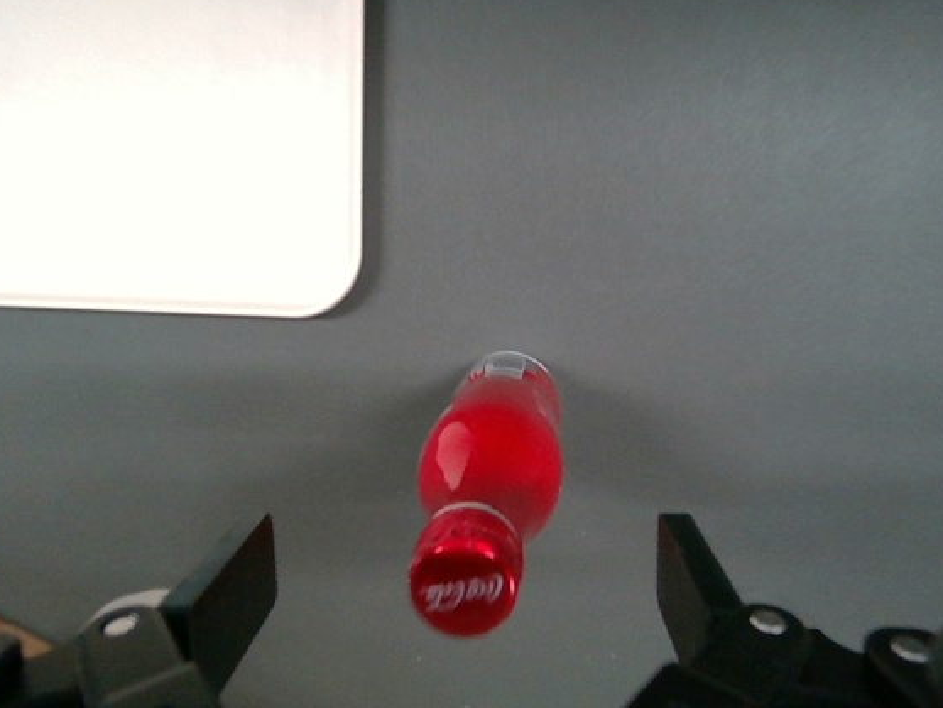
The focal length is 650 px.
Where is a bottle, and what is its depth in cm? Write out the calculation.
Pixel: (489, 472)
Edges: (419, 466), (546, 518)
Apparent span = sqrt((546 - 419)^2 + (518 - 466)^2) = 137 px
Actual span ≈ 4.4 cm
Depth = focal length * actual span / apparent span = 650 * 4.4 / 137 = 20.9 cm
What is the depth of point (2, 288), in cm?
34.0
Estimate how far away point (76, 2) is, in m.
0.325
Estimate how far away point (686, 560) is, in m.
0.116
